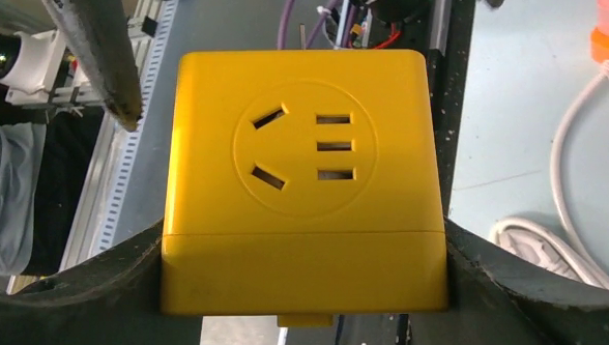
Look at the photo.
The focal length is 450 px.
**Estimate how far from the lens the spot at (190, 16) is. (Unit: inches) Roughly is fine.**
28 in

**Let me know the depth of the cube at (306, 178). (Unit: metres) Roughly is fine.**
0.09 m

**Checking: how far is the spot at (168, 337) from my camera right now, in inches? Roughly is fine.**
4 in

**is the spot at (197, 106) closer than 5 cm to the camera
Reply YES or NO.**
NO

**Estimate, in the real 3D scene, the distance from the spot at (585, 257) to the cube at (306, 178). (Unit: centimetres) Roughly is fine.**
33 cm

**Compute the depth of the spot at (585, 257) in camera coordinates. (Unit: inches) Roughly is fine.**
13 in

